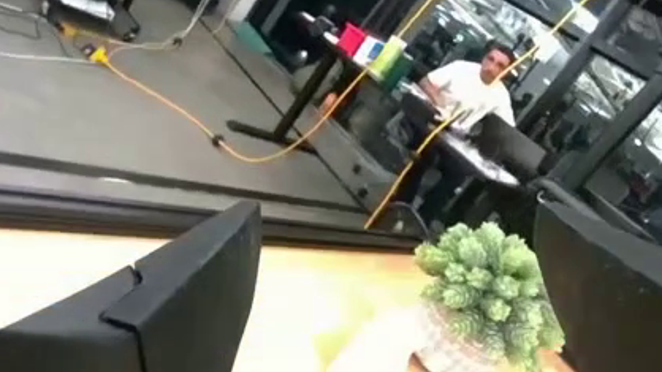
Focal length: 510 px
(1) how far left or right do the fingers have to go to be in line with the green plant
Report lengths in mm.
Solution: right 110
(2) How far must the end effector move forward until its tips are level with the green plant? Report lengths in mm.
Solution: 285
